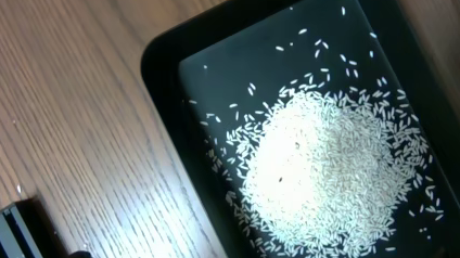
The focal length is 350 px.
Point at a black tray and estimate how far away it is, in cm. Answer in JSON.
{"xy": [191, 66], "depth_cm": 28.9}
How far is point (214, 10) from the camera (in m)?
0.257
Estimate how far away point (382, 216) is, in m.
0.281
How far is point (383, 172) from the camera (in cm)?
28.1
